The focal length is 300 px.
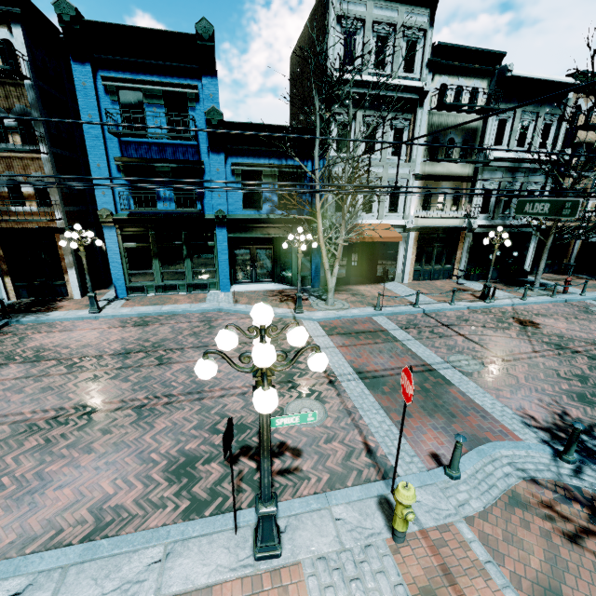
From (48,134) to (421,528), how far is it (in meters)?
18.9

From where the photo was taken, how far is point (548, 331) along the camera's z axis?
12.1 metres

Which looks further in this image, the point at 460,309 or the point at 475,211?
the point at 475,211

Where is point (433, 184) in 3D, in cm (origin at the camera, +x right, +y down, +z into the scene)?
(785, -656, 1727)

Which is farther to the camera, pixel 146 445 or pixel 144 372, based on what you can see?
pixel 144 372

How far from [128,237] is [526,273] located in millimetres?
23866

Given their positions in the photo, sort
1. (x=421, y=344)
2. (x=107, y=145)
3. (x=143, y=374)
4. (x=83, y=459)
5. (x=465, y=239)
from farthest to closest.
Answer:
(x=465, y=239)
(x=107, y=145)
(x=421, y=344)
(x=143, y=374)
(x=83, y=459)

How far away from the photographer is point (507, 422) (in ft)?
23.0

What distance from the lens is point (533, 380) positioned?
8711mm

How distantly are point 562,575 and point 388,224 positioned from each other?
15.0m

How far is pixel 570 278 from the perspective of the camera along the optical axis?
16.2 meters

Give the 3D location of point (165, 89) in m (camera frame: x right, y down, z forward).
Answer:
(-5.66, -8.88, 12.72)

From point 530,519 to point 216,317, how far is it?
11.2 meters

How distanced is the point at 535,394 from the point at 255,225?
42.3 ft

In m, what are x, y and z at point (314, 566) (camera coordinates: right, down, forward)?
(0.22, 3.67, 4.07)

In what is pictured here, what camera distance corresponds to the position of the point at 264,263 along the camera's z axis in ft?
56.1

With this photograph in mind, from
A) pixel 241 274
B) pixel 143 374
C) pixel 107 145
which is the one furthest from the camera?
pixel 241 274

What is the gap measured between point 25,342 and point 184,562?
10396 mm

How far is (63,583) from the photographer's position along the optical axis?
3.85 metres

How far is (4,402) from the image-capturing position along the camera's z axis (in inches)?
291

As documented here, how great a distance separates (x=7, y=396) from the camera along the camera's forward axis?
7.62 metres

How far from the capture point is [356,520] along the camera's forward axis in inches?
184
